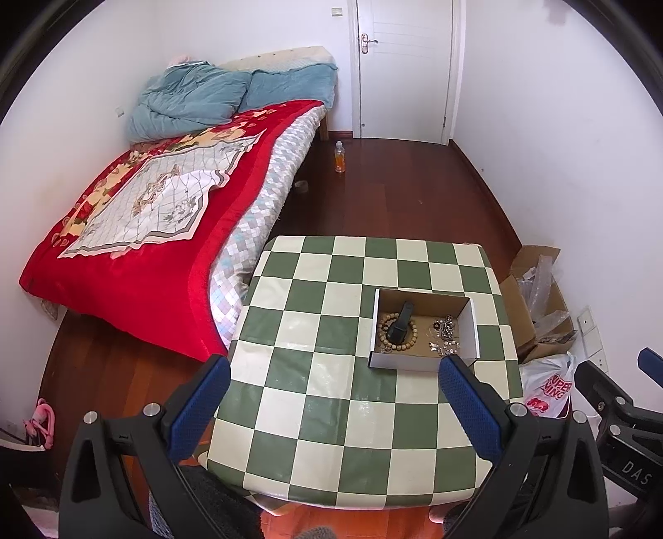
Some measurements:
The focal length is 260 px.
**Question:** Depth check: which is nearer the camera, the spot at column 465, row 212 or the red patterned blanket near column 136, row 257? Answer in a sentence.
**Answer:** When the spot at column 465, row 212 and the red patterned blanket near column 136, row 257 are compared by distance to the camera, the closer is the red patterned blanket near column 136, row 257.

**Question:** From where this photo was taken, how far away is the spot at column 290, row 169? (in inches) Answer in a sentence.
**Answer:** The range from the camera to the spot at column 290, row 169 is 37.3 in.

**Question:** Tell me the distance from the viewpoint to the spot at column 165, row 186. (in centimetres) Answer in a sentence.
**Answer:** From where the picture was taken, the spot at column 165, row 186 is about 83.7 cm away.

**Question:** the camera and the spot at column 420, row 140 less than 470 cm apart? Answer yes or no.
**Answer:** Yes

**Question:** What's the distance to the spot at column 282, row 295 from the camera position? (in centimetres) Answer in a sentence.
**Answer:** Relative to the camera, the spot at column 282, row 295 sits at a depth of 53.7 cm.

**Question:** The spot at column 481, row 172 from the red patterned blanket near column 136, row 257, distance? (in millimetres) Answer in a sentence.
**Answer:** Taking depth into account, the spot at column 481, row 172 and the red patterned blanket near column 136, row 257 are 2083 mm apart.

